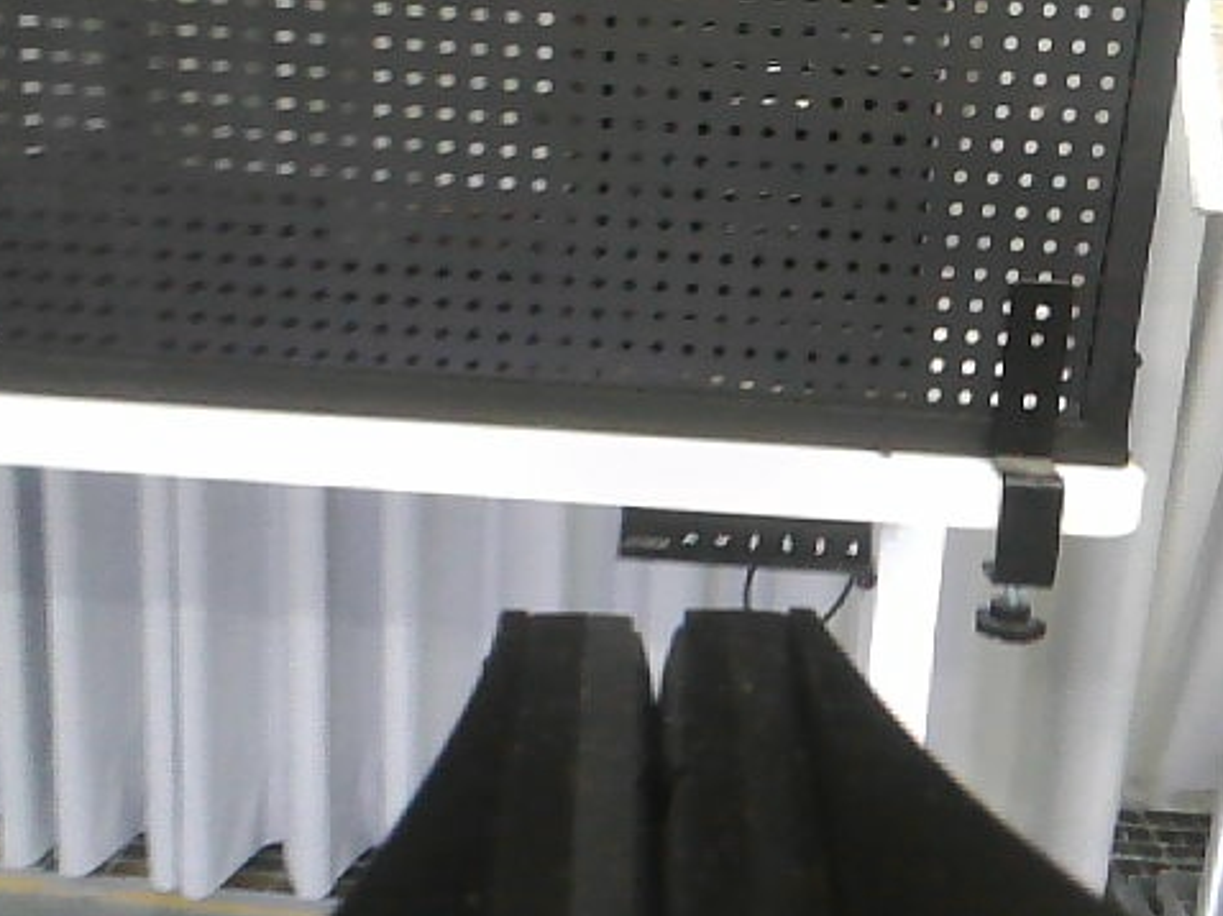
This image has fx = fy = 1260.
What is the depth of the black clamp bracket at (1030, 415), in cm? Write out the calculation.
Real size ≈ 18.5 cm
Opposite edges: (1014, 641), (1040, 281)
Size in the image = √((1040 - 1014)² + (641 - 281)²) = 361 px
Depth = focal length × real size / size in the image = 1260 × 18.5 / 361 = 64.6 cm
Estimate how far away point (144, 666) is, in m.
1.496
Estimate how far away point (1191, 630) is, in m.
1.565
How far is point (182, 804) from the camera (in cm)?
150.6
